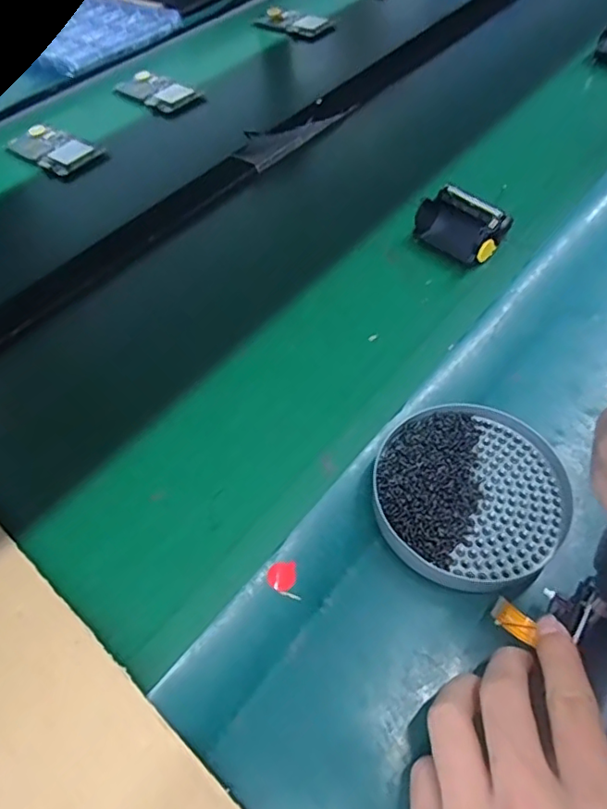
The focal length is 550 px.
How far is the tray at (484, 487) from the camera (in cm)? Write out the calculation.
Opposite edges: (372, 496), (572, 496)
True span ≈ 12.2 cm
Span in the image = 572 - 372 = 200 px
Distance = focal length × true span / span in the image = 550 × 12.2 / 200 = 33.5 cm
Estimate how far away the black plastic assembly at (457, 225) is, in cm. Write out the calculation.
Opposite edges: (418, 206), (497, 247)
True span ≈ 7.8 cm
Span in the image = √((497 - 418)² + (247 - 206)²) = 89 px
Distance = focal length × true span / span in the image = 550 × 7.8 / 89 = 48.2 cm
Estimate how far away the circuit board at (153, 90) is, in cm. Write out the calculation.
Opposite edges: (114, 89), (203, 98)
True span ≈ 11.5 cm
Span in the image = √((203 - 114)² + (98 - 89)²) = 89 px
Distance = focal length × true span / span in the image = 550 × 11.5 / 89 = 71.1 cm
